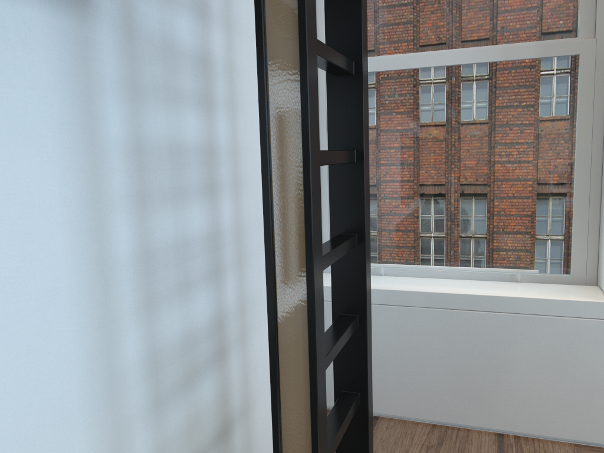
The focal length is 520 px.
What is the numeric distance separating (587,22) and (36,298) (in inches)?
102

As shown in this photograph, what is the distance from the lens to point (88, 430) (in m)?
1.26

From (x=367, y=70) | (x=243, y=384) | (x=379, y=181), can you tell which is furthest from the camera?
(x=379, y=181)

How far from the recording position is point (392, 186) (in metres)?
2.85

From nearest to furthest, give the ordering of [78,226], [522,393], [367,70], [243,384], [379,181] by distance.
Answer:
1. [78,226]
2. [367,70]
3. [243,384]
4. [522,393]
5. [379,181]

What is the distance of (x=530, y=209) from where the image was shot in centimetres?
264

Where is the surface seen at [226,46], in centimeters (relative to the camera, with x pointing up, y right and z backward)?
(65, -27, -189)

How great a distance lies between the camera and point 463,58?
8.65 feet

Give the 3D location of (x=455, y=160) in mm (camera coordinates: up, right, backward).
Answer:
(342, 800, -2723)

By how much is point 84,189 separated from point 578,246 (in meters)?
2.31

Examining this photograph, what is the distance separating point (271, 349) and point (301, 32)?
2.36ft

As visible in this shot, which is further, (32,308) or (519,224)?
(519,224)

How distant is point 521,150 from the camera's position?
8.57ft

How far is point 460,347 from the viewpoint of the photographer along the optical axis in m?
2.52

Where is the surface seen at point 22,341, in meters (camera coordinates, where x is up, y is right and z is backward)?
(-0.24, -0.58, -1.08)

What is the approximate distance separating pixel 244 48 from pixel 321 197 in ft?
3.76

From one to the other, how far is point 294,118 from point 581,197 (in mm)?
1959

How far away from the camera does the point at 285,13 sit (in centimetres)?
113

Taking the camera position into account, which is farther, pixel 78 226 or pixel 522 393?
pixel 522 393

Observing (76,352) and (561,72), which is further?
(561,72)

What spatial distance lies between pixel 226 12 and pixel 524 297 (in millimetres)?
1765

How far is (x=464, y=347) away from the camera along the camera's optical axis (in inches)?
98.9

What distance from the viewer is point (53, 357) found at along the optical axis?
1.16 metres
